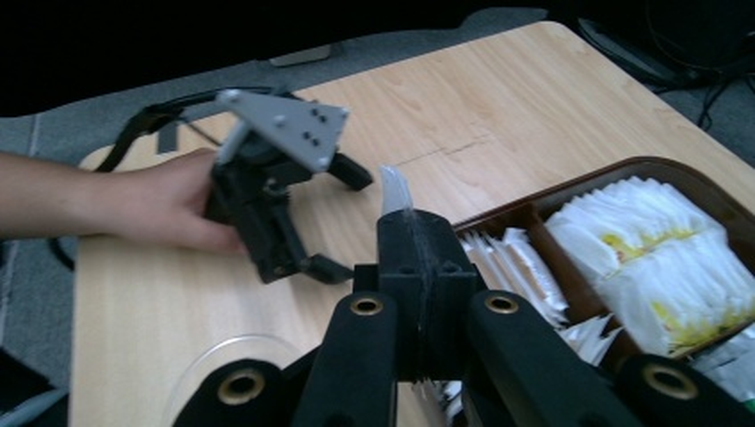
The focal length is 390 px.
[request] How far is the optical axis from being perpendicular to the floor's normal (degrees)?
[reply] About 56 deg.
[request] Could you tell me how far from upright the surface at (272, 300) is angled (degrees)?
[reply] About 90 deg.
